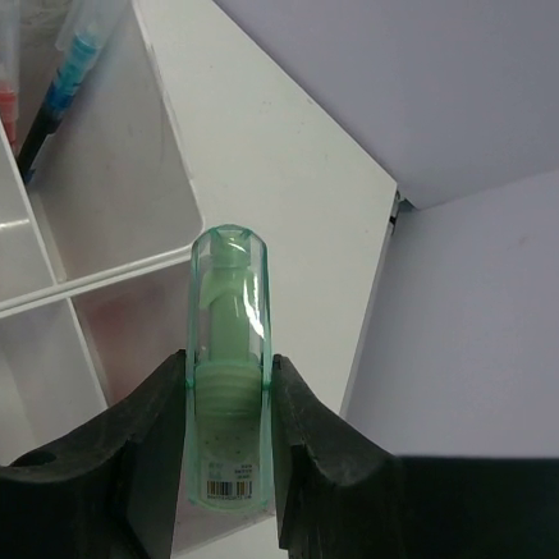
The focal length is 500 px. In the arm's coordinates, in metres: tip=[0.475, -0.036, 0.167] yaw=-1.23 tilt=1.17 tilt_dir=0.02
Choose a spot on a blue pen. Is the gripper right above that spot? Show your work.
Blue pen: pixel (90, 24)
Going straight down, the gripper lands at: (228, 367)
Gap right in the image ≈ -0.040 m
Gap up in the image ≈ 0.116 m
Image right, in the arm's axes = (cos(yaw), sin(yaw)) = (cos(-1.23), sin(-1.23)) = (0.334, -0.942)
Image up, in the arm's axes = (-sin(yaw), cos(yaw)) = (0.942, 0.334)
Move = gap right × image right + gap up × image up = -0.040 × (0.334, -0.942) + 0.116 × (0.942, 0.334) = (0.096, 0.076) m
Target = tip + move = (0.475, -0.036) + (0.096, 0.076) = (0.571, 0.040) m
Distance to move = √(0.096² + 0.076²) = 0.122 m
Lined up (within 0.02 m)? 0.122 ≥ 0.02, so no
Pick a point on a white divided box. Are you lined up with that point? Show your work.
White divided box: pixel (192, 82)
Going straight down, the gripper lands at: (228, 367)
Gap right in the image ≈ 0.068 m, after correcting for the viewing angle (in raw pixels, the point is left of the landing spot)
Gap up in the image ≈ 0.204 m
Image right, in the arm's axes = (cos(yaw), sin(yaw)) = (cos(-1.23), sin(-1.23)) = (0.334, -0.942)
Image up, in the arm's axes = (-sin(yaw), cos(yaw)) = (0.942, 0.334)
Move = gap right × image right + gap up × image up = 0.068 × (0.334, -0.942) + 0.204 × (0.942, 0.334) = (0.215, 0.004) m
Target = tip + move = (0.475, -0.036) + (0.215, 0.004) = (0.690, -0.032) m
Distance to move = √(0.215² + 0.004²) = 0.215 m
Lined up (within 0.02 m)? 0.215 ≥ 0.02, so no
